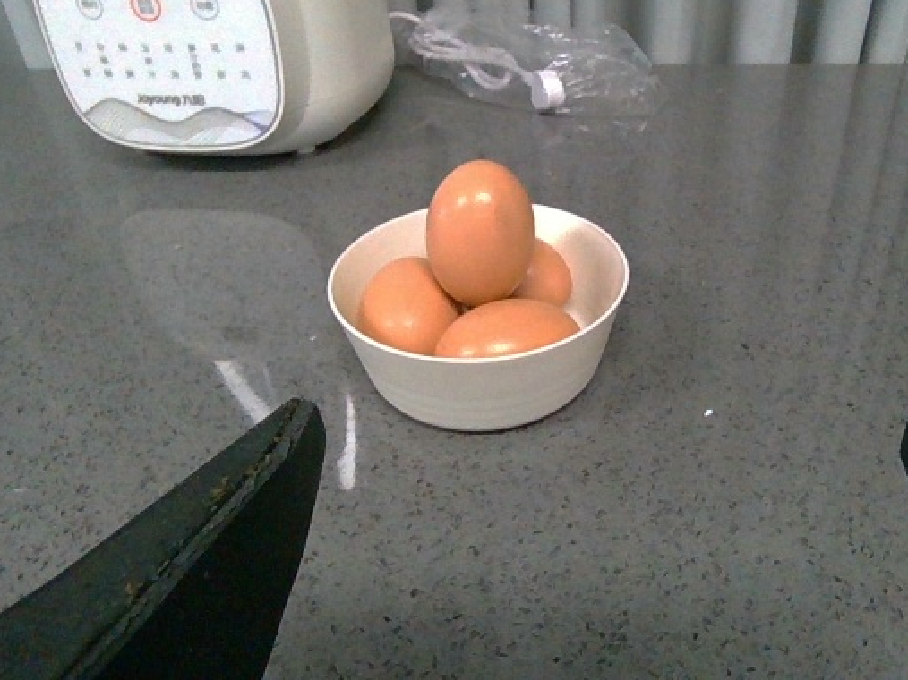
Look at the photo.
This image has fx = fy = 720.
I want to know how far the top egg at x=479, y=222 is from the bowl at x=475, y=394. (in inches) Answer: Somewhere around 2.4in.
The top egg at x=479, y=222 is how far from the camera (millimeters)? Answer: Close to 263mm.
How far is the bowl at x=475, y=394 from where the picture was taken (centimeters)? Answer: Close to 24.9cm.
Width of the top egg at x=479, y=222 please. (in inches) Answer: Probably around 1.6in.
